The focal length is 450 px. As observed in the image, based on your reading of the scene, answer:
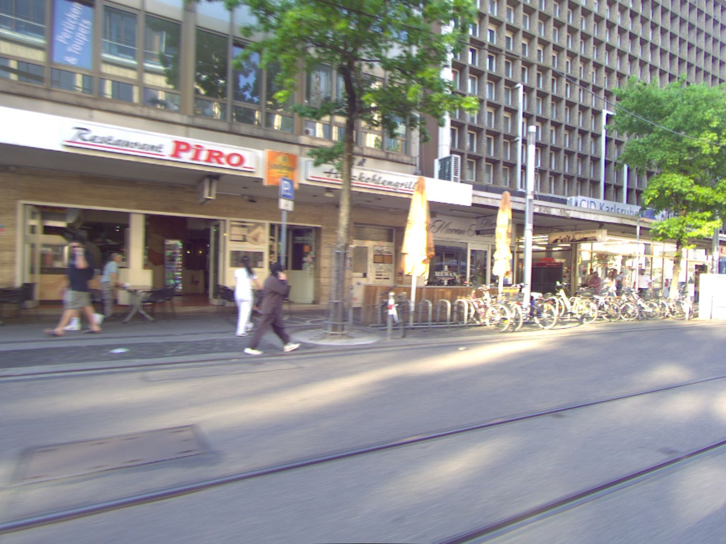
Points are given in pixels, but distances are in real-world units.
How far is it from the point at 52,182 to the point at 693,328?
56.0 feet

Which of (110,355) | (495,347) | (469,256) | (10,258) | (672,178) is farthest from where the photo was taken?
(469,256)

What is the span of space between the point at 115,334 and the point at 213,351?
258 cm

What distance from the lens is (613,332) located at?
1123 centimetres

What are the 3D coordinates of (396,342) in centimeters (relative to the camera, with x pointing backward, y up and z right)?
(-887, -136, 67)

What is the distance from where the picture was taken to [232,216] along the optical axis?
12431 mm

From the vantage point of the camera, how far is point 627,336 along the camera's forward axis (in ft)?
35.2

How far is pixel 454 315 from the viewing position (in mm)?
12204

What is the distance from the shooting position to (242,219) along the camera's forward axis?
12.6 metres

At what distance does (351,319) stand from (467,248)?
7.07m

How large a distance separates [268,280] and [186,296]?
8.49m

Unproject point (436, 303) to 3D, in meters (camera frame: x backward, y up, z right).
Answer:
(-11.87, -0.83, 1.97)

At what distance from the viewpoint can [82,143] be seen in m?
8.37

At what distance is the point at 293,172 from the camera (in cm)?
1043

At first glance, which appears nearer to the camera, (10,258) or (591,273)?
(10,258)

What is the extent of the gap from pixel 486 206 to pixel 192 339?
988 centimetres

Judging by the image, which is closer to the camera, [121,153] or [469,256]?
[121,153]

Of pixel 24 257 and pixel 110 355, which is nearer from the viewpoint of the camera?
pixel 110 355

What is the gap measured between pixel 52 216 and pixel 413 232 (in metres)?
9.60

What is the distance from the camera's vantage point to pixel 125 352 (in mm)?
7150

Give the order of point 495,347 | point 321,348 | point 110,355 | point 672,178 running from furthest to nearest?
point 672,178 → point 495,347 → point 321,348 → point 110,355

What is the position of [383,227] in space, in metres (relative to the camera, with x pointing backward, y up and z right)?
(-15.54, 1.47, 0.71)

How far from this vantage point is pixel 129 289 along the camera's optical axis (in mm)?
10239
